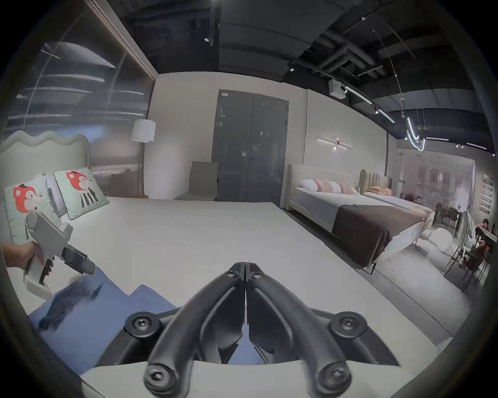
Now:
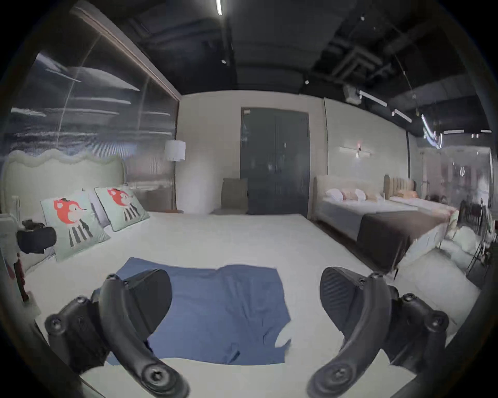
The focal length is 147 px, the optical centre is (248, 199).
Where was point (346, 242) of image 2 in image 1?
[319, 233]
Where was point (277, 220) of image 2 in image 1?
[246, 208]
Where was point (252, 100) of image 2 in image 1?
[232, 83]
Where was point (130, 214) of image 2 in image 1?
[87, 200]
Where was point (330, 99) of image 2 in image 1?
[313, 91]
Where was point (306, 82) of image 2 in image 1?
[291, 69]
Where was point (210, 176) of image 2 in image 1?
[180, 160]
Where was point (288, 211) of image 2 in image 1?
[260, 200]
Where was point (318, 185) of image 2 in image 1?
[292, 174]
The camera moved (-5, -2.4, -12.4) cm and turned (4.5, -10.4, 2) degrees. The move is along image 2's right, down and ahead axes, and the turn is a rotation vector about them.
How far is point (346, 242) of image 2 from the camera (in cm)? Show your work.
Match in image 1: (319, 233)
Lens distortion: too large to triangulate
Estimated depth ≈ 169.7 cm
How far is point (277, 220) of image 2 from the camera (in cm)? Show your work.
Match in image 1: (246, 208)
Lens distortion: small
With the camera's turn undone = (246, 208) rotated by (-4.5, 10.4, -2) degrees = (274, 220)
Shift in x = 274 - 277 = -3 px, too small to triangulate
Estimated depth ≈ 121.4 cm
